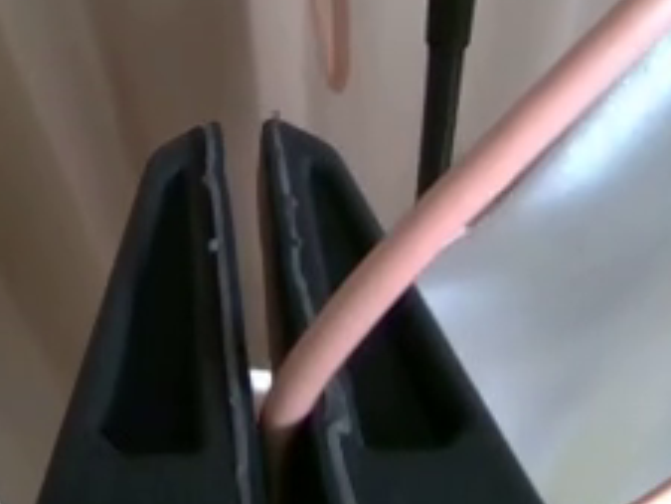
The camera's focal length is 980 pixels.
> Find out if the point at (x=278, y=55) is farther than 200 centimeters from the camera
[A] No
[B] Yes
A
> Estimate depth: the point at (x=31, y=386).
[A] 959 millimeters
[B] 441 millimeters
A
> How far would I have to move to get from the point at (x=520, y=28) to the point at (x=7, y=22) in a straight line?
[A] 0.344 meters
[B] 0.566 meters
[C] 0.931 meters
B
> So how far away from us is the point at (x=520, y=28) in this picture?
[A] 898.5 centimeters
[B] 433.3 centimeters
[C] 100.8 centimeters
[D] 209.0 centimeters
C
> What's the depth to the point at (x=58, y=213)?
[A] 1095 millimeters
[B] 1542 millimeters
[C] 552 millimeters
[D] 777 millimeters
D
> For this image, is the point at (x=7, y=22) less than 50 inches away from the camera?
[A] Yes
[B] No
A
